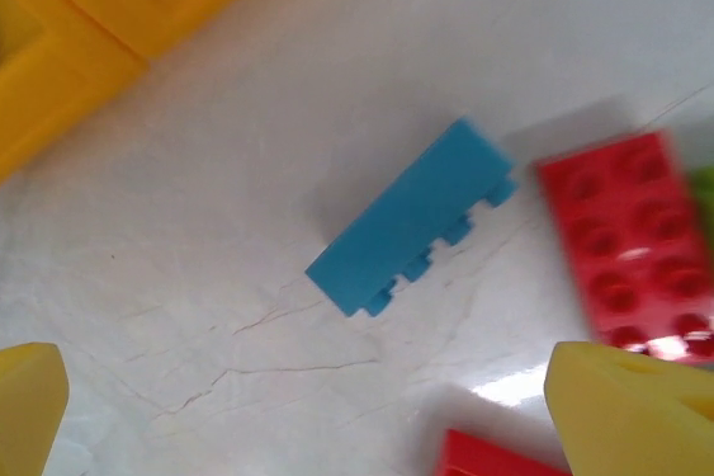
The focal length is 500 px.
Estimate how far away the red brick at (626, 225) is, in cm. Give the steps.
Physical span ≈ 5.5 cm
Opposite edges: (601, 144), (661, 337)
Span in pixels = √((661 - 601)² + (337 - 144)²) = 202 px
Depth = focal length × physical span / span in pixels = 500 × 5.5 / 202 = 13.6 cm
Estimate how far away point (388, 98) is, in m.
0.17
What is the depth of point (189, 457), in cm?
20.6
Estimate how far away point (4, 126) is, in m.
0.17
